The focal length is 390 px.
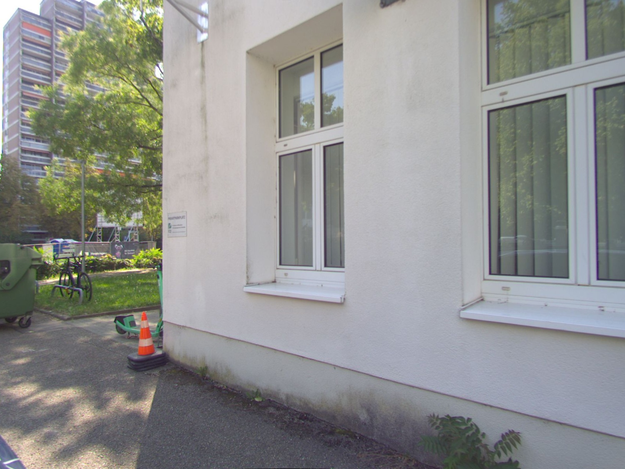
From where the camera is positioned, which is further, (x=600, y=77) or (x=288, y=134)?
(x=288, y=134)

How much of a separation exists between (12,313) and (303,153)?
5.68 m

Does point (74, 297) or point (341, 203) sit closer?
point (341, 203)

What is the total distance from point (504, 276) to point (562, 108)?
1.30 metres

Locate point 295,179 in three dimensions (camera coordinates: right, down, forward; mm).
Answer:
(-196, -609, 4426)

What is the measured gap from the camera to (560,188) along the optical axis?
9.82 feet

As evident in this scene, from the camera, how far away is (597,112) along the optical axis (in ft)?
9.21

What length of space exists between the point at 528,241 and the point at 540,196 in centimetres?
33

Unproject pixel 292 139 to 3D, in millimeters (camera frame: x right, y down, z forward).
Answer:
(-202, -933, 3916)

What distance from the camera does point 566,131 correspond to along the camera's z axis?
9.66ft

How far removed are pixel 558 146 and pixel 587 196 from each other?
67cm

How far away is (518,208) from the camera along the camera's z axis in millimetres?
2964

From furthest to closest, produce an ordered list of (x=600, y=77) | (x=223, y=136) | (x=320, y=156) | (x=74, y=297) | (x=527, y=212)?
(x=74, y=297) → (x=223, y=136) → (x=320, y=156) → (x=527, y=212) → (x=600, y=77)

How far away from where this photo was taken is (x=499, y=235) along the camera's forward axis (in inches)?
106

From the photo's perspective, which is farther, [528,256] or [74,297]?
[74,297]

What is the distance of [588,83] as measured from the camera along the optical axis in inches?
96.7

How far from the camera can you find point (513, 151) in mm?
2901

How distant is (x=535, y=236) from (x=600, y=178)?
0.72 metres

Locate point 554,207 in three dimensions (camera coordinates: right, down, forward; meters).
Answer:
(1.77, -0.19, 2.98)

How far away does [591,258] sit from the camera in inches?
112

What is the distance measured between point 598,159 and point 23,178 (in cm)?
6080

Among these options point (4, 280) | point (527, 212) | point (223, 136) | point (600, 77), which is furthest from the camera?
point (4, 280)

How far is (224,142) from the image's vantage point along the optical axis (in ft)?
13.0
